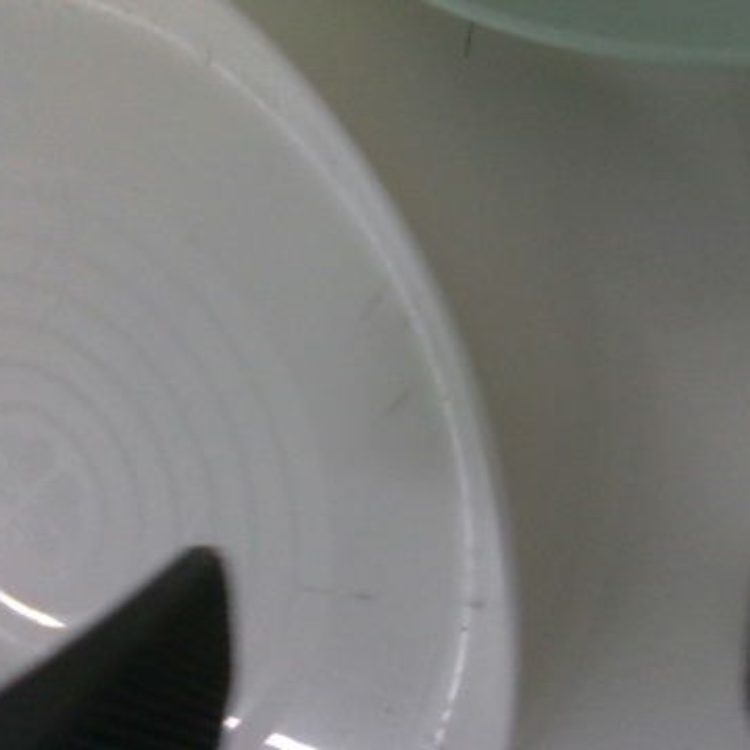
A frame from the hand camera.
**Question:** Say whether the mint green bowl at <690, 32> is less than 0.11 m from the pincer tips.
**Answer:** Yep

